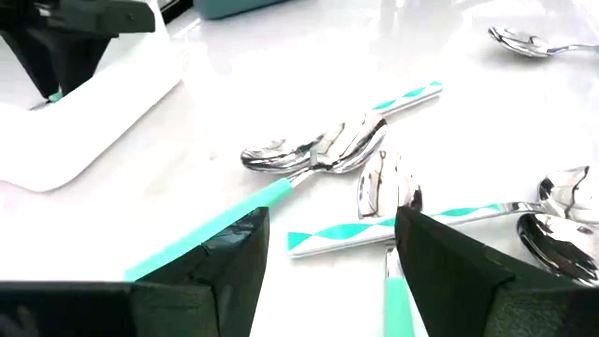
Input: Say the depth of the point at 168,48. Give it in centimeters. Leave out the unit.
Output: 31
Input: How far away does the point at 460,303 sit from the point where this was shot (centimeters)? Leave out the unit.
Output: 7
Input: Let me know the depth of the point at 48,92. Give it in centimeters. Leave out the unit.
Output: 28
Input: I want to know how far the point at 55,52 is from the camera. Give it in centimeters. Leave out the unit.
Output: 23
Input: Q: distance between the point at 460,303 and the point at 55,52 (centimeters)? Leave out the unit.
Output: 30
